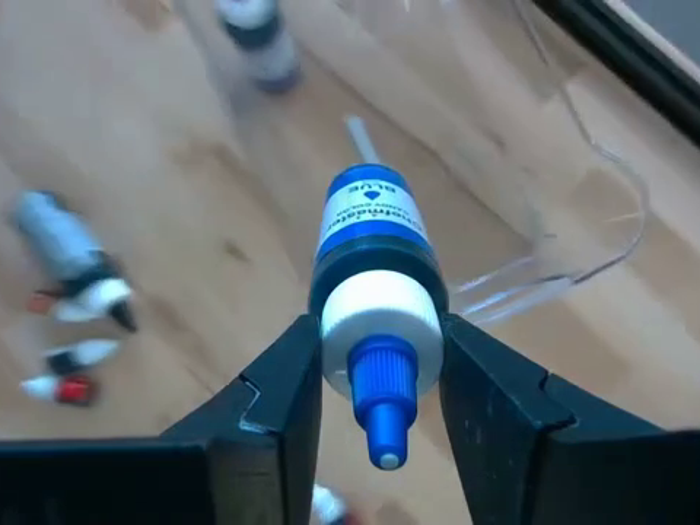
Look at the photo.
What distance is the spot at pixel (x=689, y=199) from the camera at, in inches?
12.7 inches
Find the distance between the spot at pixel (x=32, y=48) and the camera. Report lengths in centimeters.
35.4 centimeters
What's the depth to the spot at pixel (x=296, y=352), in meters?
0.085 meters
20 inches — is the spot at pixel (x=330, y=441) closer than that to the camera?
Yes
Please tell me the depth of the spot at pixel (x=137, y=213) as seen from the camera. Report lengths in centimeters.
34.3 centimeters
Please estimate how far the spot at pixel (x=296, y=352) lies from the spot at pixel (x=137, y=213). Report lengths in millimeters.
300 millimeters
